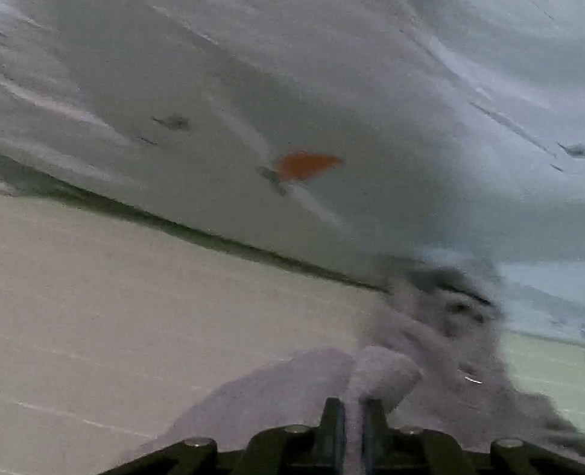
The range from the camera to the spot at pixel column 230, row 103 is 370 millimeters.
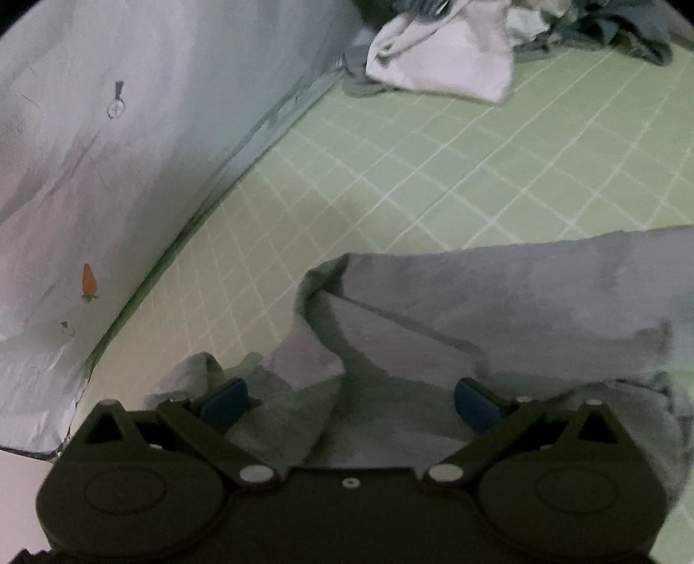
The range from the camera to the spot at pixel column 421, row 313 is 213 millimeters.
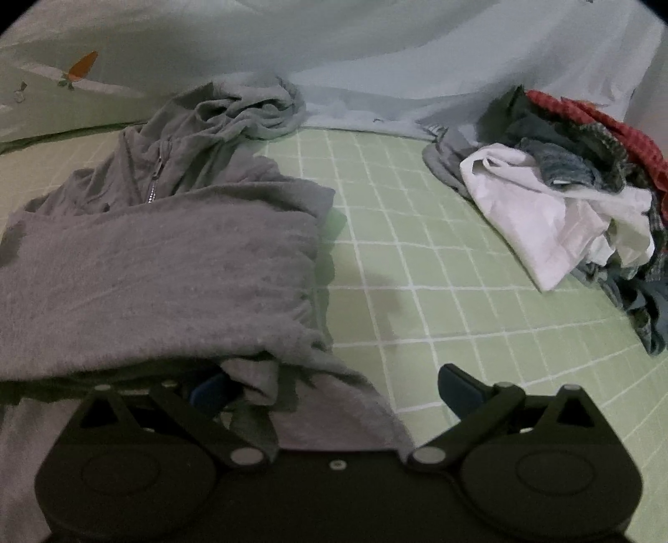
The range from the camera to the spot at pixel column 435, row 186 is 358 millimeters.
